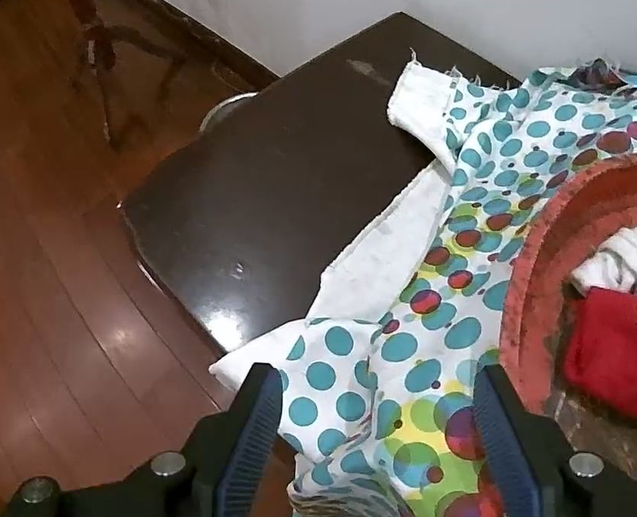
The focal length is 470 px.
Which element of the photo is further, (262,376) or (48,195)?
(48,195)

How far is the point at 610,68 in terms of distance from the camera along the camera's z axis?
1.199 ft

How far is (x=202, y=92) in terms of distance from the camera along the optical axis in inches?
46.10

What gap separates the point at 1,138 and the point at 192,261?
1.177 metres

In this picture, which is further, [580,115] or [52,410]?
[52,410]

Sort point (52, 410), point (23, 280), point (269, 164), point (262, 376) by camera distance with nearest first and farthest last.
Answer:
point (262, 376), point (269, 164), point (52, 410), point (23, 280)

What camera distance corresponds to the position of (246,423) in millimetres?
93

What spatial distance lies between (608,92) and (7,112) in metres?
1.578

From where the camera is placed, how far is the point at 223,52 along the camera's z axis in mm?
1159

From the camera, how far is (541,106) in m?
0.417

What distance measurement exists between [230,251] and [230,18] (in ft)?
2.759

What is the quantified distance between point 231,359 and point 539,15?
1.678ft

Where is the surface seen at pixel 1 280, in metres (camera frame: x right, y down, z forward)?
(-0.780, 0.057, 0.952)

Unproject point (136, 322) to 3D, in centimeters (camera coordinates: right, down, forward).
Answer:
(-37.2, 13.0, 89.4)

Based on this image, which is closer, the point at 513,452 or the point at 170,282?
the point at 513,452

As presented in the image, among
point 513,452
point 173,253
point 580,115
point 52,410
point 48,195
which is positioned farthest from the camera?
point 48,195

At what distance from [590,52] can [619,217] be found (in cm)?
28.2

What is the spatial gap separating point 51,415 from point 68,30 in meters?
1.328

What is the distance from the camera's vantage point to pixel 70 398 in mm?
826

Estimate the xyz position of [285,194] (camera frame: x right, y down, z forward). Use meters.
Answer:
(-0.035, -0.065, 0.473)

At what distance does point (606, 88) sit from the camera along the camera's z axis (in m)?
0.372

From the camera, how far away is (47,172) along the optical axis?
1.085 m

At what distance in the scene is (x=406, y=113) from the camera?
1.661 ft
